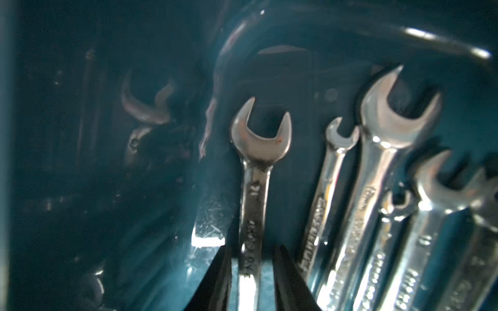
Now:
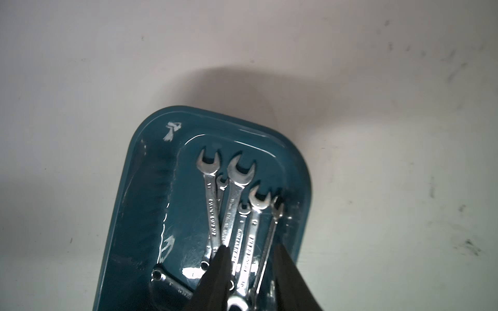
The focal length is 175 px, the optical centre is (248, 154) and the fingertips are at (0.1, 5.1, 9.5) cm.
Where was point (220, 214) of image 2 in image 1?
[329, 217]
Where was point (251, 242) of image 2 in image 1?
[409, 284]
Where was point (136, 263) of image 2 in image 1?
out of view
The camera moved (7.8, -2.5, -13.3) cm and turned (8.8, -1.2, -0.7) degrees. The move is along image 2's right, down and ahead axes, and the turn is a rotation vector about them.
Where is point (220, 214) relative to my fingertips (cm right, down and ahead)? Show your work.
Same point in image 1: (329, 217)
Lens distortion: small
Without the rotation = (329, 217) rotated by (-8.8, 1.2, 0.7) degrees = (339, 251)
Shift in x = 339 - 220 = 119 px
Pixels from centre = 339 - 248 = 91 px
Depth = (focal length × move right - pixels from centre × move ahead) / shift = (175 × 7.8 - 91 × (-13.3)) / 119 = (1365 - (-1210.3)) / 119 = 2575.3 / 119 = 21.6 cm
Right of the camera ≈ -3.5 cm
Down from the camera ≈ 6.9 cm
Offset = (right, down, depth) - fingertips = (-3.5, 6.9, 21.6) - (0.1, 5.1, 9.5) = (-3.6, 1.8, 12.1) cm
Would the fingertips close on that exact spot? no
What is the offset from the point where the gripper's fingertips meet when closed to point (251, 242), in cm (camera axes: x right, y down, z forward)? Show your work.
Same point in image 1: (409, 284)
Lens distortion: small
Without the rotation = (409, 284) rotated by (-8.8, 1.2, 0.7) degrees = (438, 338)
Shift in x = 438 - 251 = 187 px
Pixels from centre = 438 - 248 = 190 px
Depth = (focal length × move right - pixels from centre × move ahead) / shift = (175 × 7.8 - 190 × (-13.3)) / 187 = (1365 - (-2527)) / 187 = 3892 / 187 = 20.8 cm
Right of the camera ≈ 0.4 cm
Down from the camera ≈ 9.8 cm
Offset = (right, down, depth) - fingertips = (0.4, 9.8, 20.8) - (0.1, 5.1, 9.5) = (0.3, 4.7, 11.3) cm
Would the fingertips close on that exact spot? no
